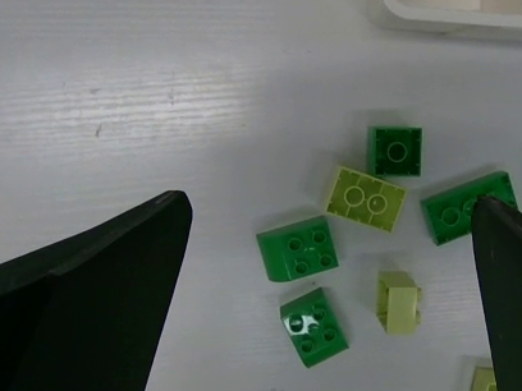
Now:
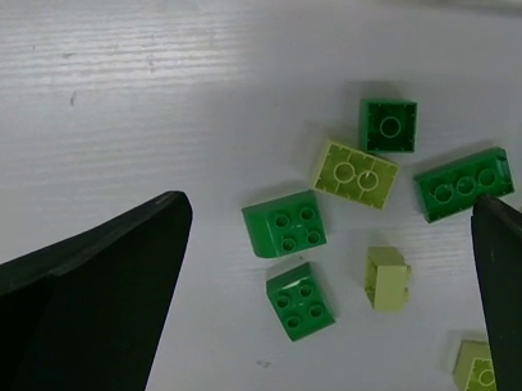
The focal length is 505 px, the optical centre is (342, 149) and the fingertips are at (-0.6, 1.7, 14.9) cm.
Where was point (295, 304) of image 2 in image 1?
[309, 328]
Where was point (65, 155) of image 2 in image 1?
[89, 183]
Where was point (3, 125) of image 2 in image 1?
[33, 156]
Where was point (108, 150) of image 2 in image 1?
[129, 178]
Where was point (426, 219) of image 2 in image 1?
[435, 242]
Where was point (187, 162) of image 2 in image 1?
[204, 190]
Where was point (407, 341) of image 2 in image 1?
[420, 368]
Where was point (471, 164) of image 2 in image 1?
[476, 187]
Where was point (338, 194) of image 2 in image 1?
[349, 218]
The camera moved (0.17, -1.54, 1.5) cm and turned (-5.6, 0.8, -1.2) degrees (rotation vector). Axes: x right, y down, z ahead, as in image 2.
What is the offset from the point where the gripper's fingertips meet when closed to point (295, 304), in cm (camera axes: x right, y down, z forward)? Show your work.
Same point in image 1: (309, 328)
Lens distortion: small
Corrected for the turn = (309, 328) rotated by (5.6, -0.8, 1.2) degrees = (300, 274)
Disparity in y = 274 - 304 = -30 px
Pixels from centre = 274 - 149 = 125 px
Depth = (focal length * move down - pixels from centre * move ahead) / disparity = (505 * (-1.54) - 125 * 1.5) / (-30) = (-777.7 - 187.5) / (-30) = -965.2 / (-30) = 32.2 cm
Right of the camera = (x - centre x) * depth / focal length = (295 - 342) * 32.2 / 505 = -3.0 cm
Down from the camera = (y - centre y) * depth / focal length = (304 - 149) * 32.2 / 505 = 9.9 cm
Offset = (right, down, depth) - fingertips = (-3.0, 9.9, 32.2) - (-0.6, 1.7, 14.9) = (-2.4, 8.2, 17.3) cm
If I closed now, would that point be between the fingertips? no
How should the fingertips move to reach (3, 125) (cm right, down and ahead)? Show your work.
Same point in image 1: (33, 156)
Lens distortion: small
Corrected for the turn = (33, 156) rotated by (5.6, -0.8, 1.2) degrees = (22, 100)
Disparity in y = 100 - 125 = -25 px
Pixels from centre = 100 - 149 = -49 px
Depth = (focal length * move down - pixels from centre * move ahead) / disparity = (505 * (-1.54) - (-49) * 1.5) / (-25) = (-777.7 - (-73.5)) / (-25) = -704.2 / (-25) = 28.2 cm
Right of the camera: about -19.3 cm
Down from the camera: about -1.3 cm
Offset = (right, down, depth) - fingertips = (-19.3, -1.3, 28.2) - (-0.6, 1.7, 14.9) = (-18.7, -3.0, 13.3) cm
If I closed now, would that point be between the fingertips? no
